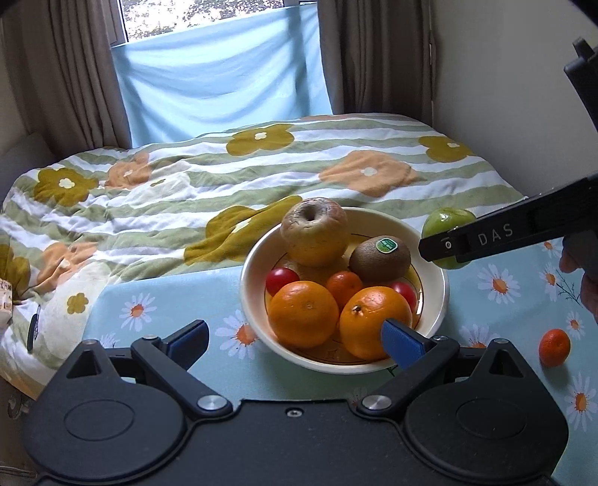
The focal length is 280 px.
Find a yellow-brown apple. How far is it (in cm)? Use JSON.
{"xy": [315, 231], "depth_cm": 25.7}
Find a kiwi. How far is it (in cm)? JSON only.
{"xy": [379, 258], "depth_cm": 25.7}
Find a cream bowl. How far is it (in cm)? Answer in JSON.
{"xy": [435, 276], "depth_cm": 24.8}
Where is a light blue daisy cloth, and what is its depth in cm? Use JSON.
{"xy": [149, 303], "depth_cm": 29.7}
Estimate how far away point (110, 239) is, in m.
0.730
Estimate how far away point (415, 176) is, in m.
0.737
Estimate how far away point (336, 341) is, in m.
0.220
